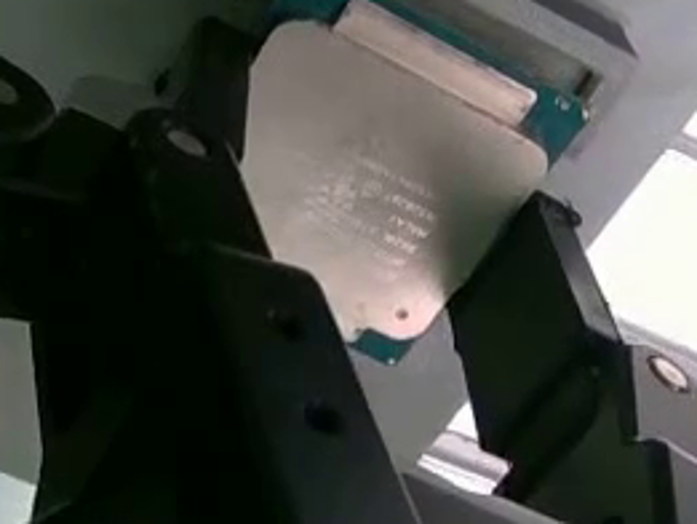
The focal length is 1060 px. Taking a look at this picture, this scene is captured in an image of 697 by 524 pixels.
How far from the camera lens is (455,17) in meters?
0.143

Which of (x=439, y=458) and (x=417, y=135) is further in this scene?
(x=439, y=458)

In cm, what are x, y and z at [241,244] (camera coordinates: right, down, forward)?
(-1.0, -0.2, 9.6)

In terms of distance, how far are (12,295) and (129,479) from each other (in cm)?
3.3

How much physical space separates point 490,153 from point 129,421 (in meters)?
0.070

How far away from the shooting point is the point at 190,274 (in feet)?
0.285

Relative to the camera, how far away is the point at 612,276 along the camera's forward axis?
0.189m

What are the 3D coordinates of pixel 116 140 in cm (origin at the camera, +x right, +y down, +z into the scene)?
(-2.4, -1.3, 11.0)

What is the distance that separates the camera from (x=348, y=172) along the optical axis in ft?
0.469

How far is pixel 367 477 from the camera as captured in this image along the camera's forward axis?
0.248 ft

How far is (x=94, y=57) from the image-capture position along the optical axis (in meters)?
0.159

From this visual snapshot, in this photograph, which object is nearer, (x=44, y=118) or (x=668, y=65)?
(x=44, y=118)

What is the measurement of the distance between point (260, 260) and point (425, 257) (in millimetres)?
61

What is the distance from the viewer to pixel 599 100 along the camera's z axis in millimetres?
149

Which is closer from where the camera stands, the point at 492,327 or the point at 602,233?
the point at 492,327

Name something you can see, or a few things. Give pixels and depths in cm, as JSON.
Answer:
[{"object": "cpu", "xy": [385, 191], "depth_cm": 14.5}]

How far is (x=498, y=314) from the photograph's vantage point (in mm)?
145

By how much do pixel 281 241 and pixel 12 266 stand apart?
0.052m
